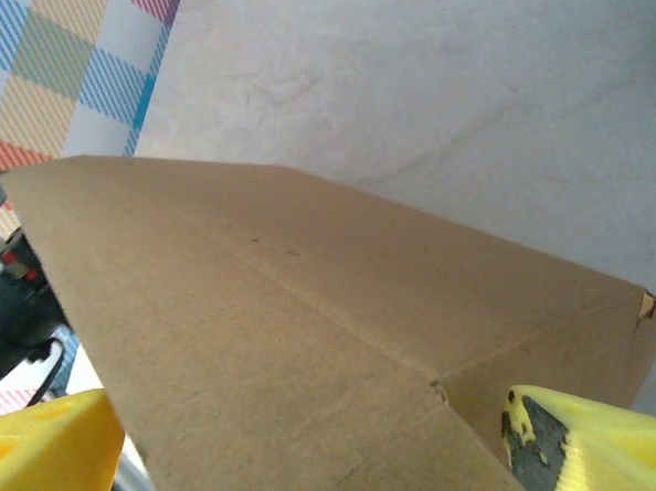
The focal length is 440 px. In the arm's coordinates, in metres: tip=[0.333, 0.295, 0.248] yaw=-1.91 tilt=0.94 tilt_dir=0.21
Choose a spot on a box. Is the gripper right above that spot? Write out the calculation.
Box: pixel (305, 341)
Spot straight below the gripper: (311, 409)
Gap right in the image ≈ -0.004 m
Gap up in the image ≈ 0.014 m
Image right, in the arm's axes = (cos(yaw), sin(yaw)) = (cos(-1.91), sin(-1.91)) = (-0.333, -0.943)
Image up, in the arm's axes = (-sin(yaw), cos(yaw)) = (0.943, -0.333)
Move = gap right × image right + gap up × image up = -0.004 × (-0.333, -0.943) + 0.014 × (0.943, -0.333) = (0.015, -0.001) m
Goal = tip + move = (0.333, 0.295) + (0.015, -0.001) = (0.348, 0.294) m
Length of the move = √(0.015² + (-0.001)²) = 0.015 m
Lined up (within 0.02 m)? 0.015 < 0.02, so yes
